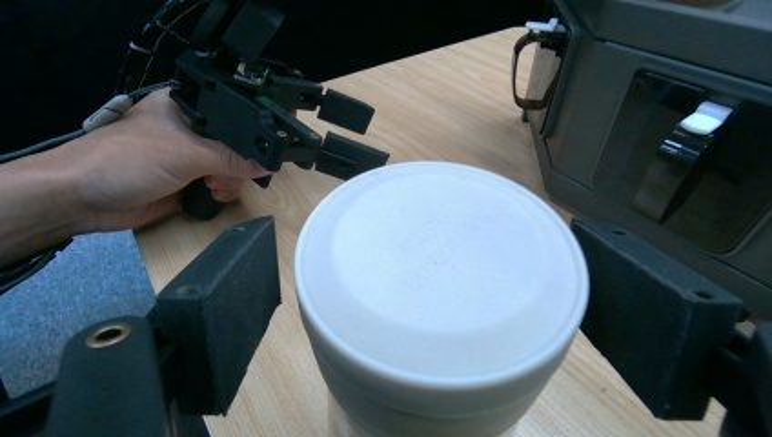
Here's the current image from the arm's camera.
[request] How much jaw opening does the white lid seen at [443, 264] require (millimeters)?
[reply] Roughly 42mm.
